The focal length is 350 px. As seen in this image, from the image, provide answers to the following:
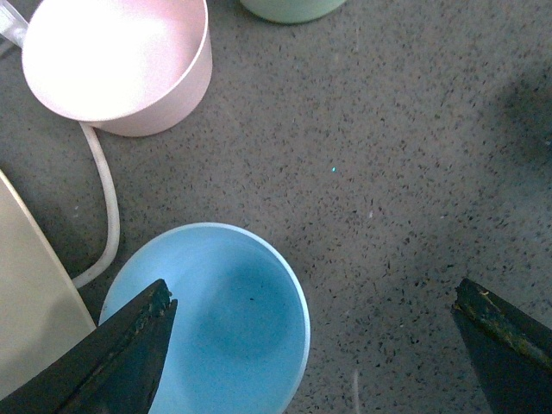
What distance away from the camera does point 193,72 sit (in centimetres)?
20.1

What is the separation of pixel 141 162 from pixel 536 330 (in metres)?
0.227

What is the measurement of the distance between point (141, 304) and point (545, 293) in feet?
0.674

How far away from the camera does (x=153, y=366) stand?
0.089m

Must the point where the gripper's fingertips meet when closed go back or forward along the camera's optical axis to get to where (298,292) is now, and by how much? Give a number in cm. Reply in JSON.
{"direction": "forward", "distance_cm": 3.4}

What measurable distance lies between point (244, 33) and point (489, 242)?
21.3 centimetres

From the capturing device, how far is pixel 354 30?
237 millimetres

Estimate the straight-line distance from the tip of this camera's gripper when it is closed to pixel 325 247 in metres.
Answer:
0.106

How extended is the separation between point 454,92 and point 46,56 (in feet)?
0.859

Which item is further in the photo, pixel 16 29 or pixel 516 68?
pixel 16 29

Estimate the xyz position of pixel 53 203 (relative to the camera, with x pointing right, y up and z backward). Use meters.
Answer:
(-0.154, 0.006, -0.236)

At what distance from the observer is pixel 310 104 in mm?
228

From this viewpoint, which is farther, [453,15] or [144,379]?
[453,15]

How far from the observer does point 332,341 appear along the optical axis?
0.194m

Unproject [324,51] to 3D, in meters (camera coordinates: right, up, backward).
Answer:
(0.034, 0.111, -0.236)

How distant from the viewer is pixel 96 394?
0.213ft

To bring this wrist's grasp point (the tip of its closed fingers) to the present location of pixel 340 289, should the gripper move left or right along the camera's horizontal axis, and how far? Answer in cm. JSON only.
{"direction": "right", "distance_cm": 2.8}

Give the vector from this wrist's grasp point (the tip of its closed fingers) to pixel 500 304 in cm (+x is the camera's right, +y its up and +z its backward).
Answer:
(4.7, -0.2, 1.7)

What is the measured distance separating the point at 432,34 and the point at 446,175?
0.324ft

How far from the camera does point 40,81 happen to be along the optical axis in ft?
0.686

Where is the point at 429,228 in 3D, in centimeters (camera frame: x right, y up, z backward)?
(8.9, -0.9, -19.9)

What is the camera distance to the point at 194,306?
197 mm

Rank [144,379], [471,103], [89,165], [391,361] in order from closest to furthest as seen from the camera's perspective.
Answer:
[144,379] → [391,361] → [471,103] → [89,165]

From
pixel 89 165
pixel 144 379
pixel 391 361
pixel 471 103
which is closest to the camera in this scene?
pixel 144 379

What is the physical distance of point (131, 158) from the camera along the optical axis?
0.238 metres

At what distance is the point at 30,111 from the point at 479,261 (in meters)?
0.323

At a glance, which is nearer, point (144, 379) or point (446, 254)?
point (144, 379)
